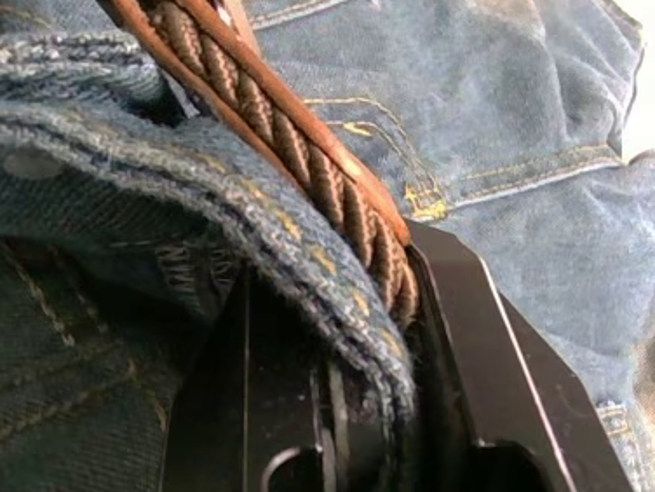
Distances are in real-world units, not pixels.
d(the spot at pixel (561, 382), the spot at pixel (91, 70))	5 cm.
d(the spot at pixel (375, 35), the spot at pixel (645, 257))	15 cm.
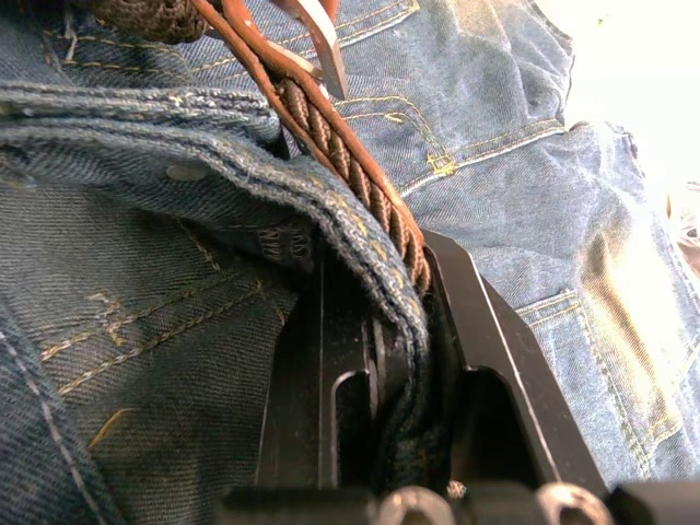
d(the spot at pixel (72, 50), the spot at pixel (405, 168))	12 cm.
d(the spot at pixel (440, 419), the spot at pixel (80, 334))	7 cm.
